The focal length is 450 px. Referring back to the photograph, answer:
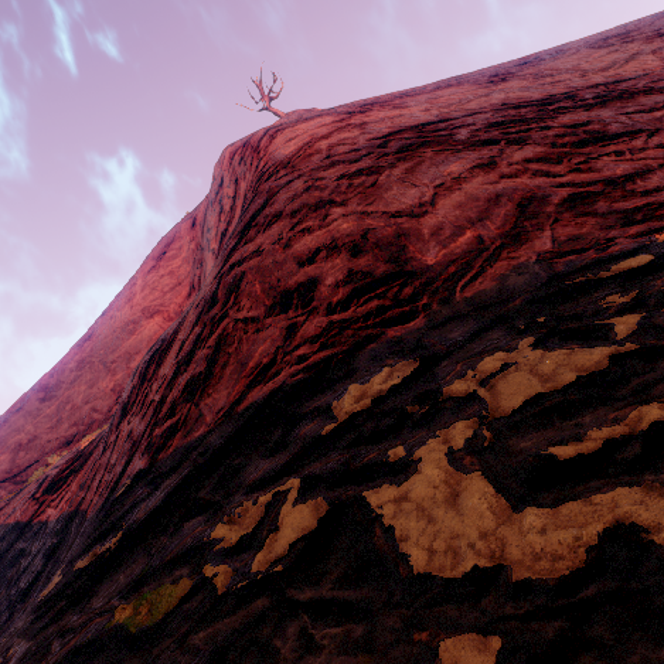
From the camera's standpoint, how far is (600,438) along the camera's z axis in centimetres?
144

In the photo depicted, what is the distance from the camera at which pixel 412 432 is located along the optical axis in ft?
6.84

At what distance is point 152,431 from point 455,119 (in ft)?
20.0

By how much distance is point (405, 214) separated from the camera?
4654mm

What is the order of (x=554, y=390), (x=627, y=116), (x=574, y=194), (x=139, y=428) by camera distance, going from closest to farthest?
(x=554, y=390) < (x=574, y=194) < (x=627, y=116) < (x=139, y=428)

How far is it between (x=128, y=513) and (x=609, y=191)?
4.99 meters

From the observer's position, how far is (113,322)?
1632 cm

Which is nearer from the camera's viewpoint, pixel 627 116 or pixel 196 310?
pixel 627 116

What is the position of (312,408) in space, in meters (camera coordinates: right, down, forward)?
(-0.13, 0.51, 3.06)

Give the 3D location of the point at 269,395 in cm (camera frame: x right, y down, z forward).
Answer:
(-50, 52, 373)

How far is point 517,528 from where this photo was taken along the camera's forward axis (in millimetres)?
1307

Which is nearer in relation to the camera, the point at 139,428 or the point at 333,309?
the point at 333,309

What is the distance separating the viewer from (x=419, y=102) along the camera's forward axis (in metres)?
8.62

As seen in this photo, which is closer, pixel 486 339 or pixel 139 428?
pixel 486 339

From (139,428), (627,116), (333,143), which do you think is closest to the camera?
(627,116)

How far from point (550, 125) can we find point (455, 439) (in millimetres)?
5022

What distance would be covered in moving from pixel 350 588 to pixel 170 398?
14.1ft

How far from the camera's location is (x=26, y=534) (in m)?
9.29

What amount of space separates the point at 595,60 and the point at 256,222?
813cm

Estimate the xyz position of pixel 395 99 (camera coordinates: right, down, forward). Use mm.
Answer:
(1390, -5048, 9659)

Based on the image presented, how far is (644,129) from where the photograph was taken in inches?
176

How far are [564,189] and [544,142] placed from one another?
1.04m

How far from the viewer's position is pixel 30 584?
718cm
